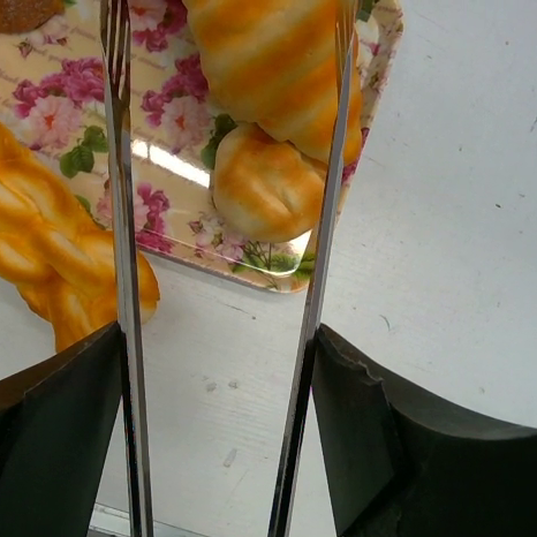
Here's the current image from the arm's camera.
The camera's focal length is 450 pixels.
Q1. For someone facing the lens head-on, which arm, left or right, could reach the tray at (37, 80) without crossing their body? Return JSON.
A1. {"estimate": "right"}

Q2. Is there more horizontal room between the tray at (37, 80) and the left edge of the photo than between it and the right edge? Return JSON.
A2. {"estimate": "no"}

